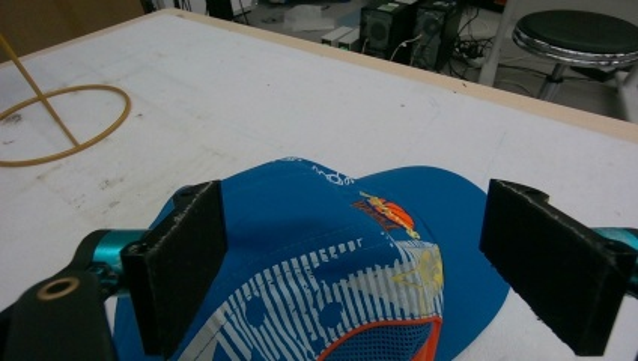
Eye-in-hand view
(1) I'd like the distance from the camera to the surface at [176, 167]. (Unit: cm)
Solution: 31.7 cm
(2) I'd like the distance from the camera to the surface at [80, 205]. (Unit: cm)
Solution: 28.6 cm
(3) I'd like the distance from the camera to the surface at [227, 33]. (Unit: cm)
Solution: 56.5 cm
